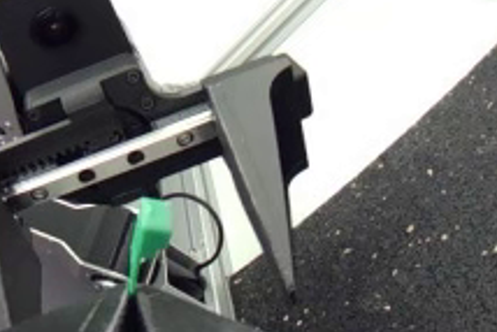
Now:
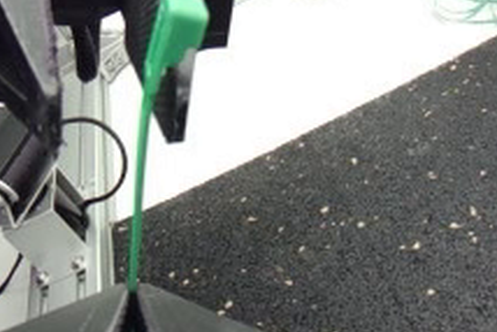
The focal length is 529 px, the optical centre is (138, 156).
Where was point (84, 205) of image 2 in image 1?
[198, 268]
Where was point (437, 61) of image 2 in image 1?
[490, 45]
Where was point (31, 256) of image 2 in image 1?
hidden
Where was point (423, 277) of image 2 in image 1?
out of view
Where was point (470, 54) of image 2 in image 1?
out of view
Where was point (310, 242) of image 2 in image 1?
[401, 264]
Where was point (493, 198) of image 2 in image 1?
out of view
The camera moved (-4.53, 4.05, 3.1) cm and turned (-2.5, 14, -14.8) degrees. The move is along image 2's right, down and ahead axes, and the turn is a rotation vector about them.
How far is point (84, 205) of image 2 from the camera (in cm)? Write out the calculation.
Same point in image 1: (198, 268)
Lens distortion: small
Corrected for the turn = (198, 268) rotated by (2.5, -14, 14.8) degrees = (42, 240)
Parallax in x = 42 - 84 = -42 px
Pixels from centre = 42 - 138 = -96 px
Depth = (focal length · move right - pixels from centre · move ahead) / parallax = (529 · (-4.53) - (-96) · 3.1) / (-42) = (-2396.37 - (-297.6)) / (-42) = -2098.77 / (-42) = 50.0 cm
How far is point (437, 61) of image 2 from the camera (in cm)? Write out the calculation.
Same point in image 1: (490, 45)
Lens distortion: too large to triangulate
Estimated depth ≈ 45.6 cm
